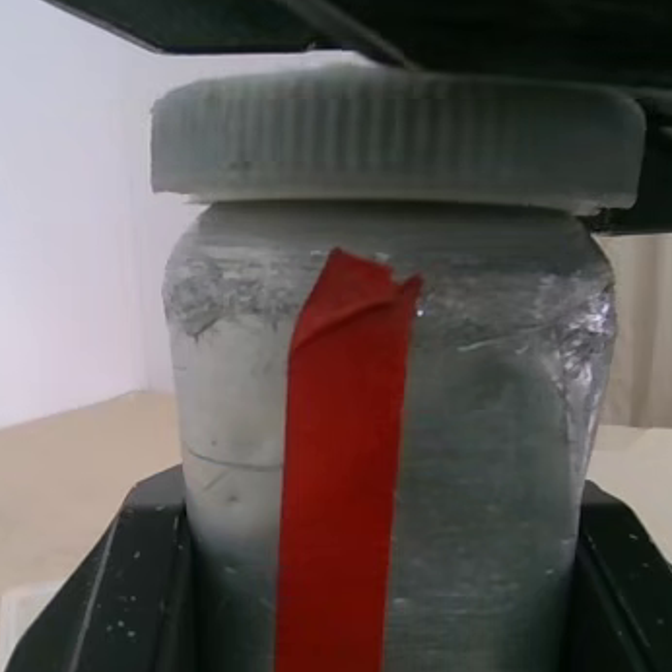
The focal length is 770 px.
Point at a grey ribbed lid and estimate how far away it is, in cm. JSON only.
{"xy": [338, 131], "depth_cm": 6.0}
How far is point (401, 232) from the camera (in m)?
0.061
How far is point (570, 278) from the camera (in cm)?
6.2
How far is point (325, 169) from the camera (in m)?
0.061
